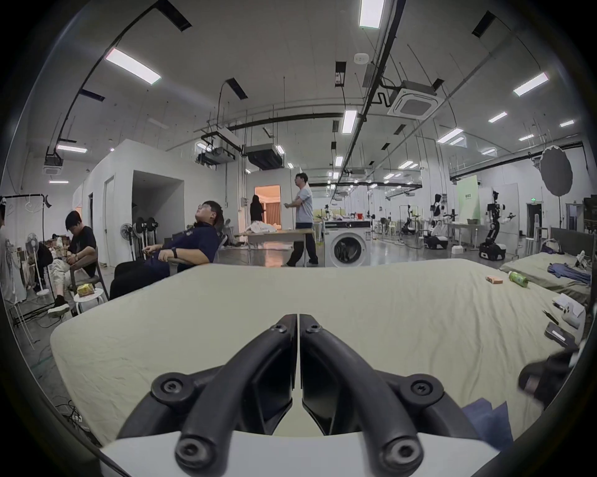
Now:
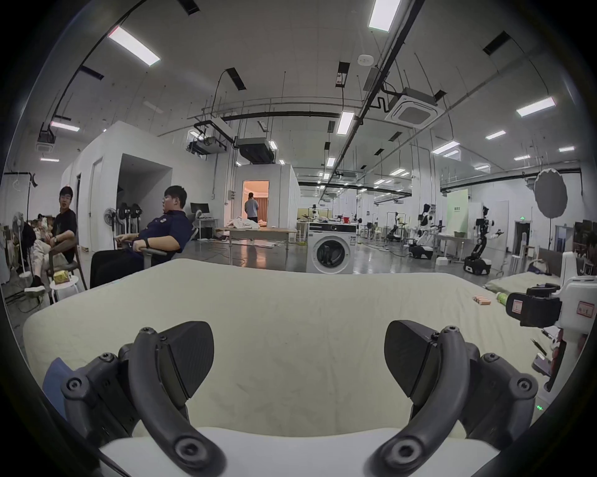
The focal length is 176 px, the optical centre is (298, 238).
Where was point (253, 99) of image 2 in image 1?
[256, 106]
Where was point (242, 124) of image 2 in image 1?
[248, 132]
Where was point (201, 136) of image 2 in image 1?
[208, 147]
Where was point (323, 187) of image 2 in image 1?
[333, 187]
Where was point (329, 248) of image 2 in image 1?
[345, 245]
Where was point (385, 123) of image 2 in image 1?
[388, 117]
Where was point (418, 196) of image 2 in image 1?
[429, 186]
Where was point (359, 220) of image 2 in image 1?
[372, 216]
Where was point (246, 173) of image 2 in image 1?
[256, 179]
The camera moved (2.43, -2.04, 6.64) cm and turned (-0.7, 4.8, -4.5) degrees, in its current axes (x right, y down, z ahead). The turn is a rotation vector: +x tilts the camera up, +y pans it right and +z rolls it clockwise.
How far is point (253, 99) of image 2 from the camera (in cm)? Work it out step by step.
In image 1: (256, 106)
Lens distortion: too large to triangulate
Depth by eye: about 478.9 cm
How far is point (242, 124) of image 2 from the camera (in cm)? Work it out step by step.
In image 1: (248, 132)
Lens distortion: too large to triangulate
Depth by eye: about 601.0 cm
